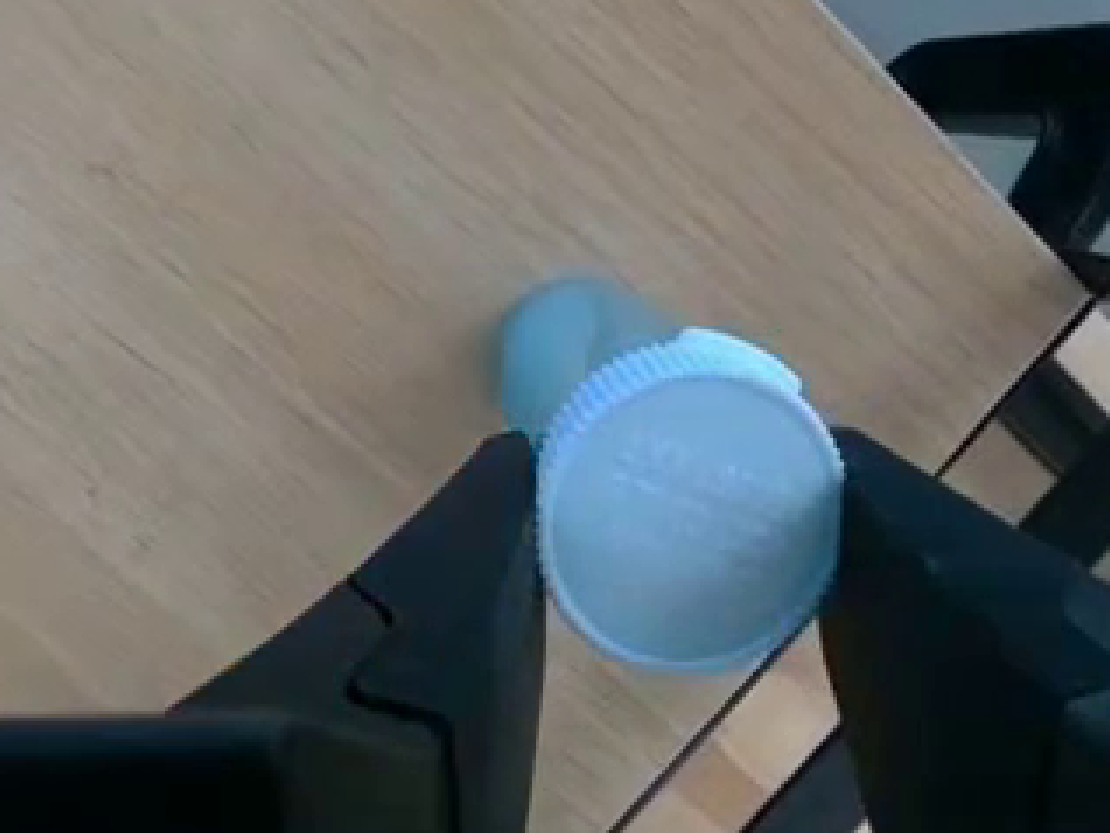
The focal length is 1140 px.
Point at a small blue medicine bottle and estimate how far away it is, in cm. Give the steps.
Pixel: (670, 512)
Opposite edges: (535, 503), (827, 427)
Size in pixels = √((827 - 535)² + (503 - 427)²) = 302 px
Physical size ≈ 2.4 cm
Depth = focal length × physical size / size in pixels = 1140 × 2.4 / 302 = 9.1 cm
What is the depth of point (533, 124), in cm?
14.6
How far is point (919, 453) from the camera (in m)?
0.163
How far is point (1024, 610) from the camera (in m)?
0.069
